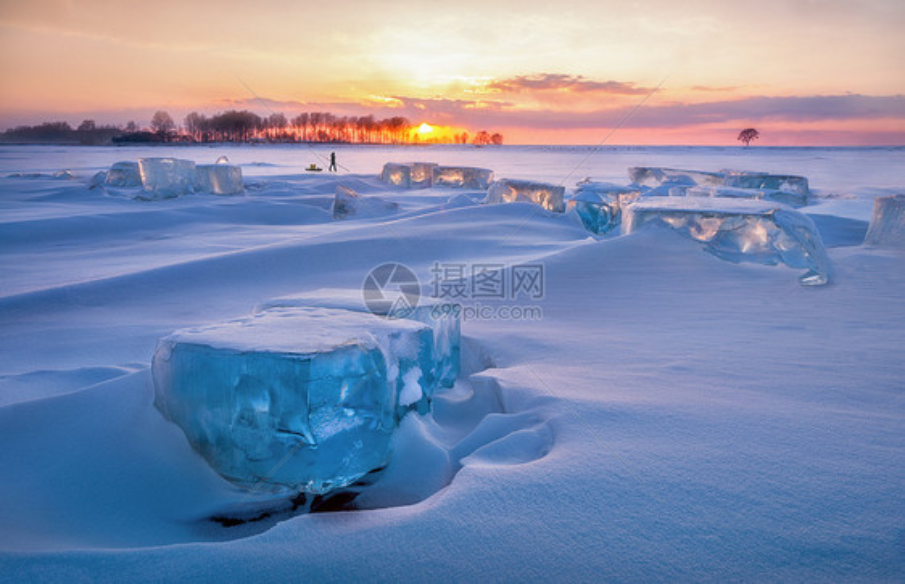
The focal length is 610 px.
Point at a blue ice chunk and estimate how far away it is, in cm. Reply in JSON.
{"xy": [293, 394], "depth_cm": 252.0}
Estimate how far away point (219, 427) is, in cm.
259.9
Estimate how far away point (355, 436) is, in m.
2.635
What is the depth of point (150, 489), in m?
2.519
